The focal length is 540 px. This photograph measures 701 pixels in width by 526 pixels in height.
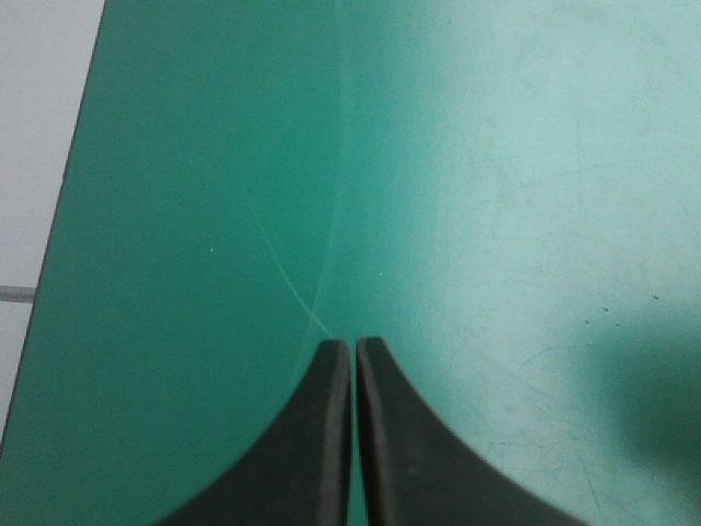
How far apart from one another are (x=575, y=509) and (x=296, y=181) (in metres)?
0.258

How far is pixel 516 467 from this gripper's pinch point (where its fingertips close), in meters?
0.233

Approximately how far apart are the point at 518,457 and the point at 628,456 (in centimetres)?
6.1

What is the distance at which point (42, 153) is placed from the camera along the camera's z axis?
40.0 centimetres

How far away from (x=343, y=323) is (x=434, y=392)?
0.228 ft

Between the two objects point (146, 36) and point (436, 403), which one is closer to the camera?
point (436, 403)

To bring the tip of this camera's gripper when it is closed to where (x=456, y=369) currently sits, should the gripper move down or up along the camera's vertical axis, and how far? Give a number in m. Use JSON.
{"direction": "down", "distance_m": 0.049}

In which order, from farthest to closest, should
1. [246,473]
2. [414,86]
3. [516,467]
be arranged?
1. [414,86]
2. [516,467]
3. [246,473]

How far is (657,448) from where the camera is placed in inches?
12.05

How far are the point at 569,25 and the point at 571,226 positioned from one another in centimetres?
14.2

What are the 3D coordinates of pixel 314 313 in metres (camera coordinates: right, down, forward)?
(-0.020, 0.050, 0.349)

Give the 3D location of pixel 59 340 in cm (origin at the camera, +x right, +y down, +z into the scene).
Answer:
(-19.2, 7.0, 36.7)

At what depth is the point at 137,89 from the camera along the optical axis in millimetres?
404

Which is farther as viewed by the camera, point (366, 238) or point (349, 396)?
point (366, 238)

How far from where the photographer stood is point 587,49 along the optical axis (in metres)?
0.368

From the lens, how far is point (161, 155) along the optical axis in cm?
38.9

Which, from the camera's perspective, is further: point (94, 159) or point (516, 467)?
point (94, 159)

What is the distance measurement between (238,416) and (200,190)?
0.154 metres

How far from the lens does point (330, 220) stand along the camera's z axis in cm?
36.2

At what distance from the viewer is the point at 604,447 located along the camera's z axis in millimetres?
310

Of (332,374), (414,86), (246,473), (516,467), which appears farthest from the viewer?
(414,86)

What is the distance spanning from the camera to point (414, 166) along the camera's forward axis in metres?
0.364

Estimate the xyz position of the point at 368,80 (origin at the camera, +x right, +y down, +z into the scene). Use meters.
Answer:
(0.016, -0.110, 0.383)

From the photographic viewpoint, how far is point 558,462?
0.309m

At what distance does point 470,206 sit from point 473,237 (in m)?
0.021

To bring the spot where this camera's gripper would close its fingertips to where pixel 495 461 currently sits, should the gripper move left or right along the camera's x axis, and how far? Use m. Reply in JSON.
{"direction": "right", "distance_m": 0.084}

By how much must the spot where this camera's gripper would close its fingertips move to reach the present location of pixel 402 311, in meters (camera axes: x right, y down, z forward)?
(0.034, 0.016, 0.222)
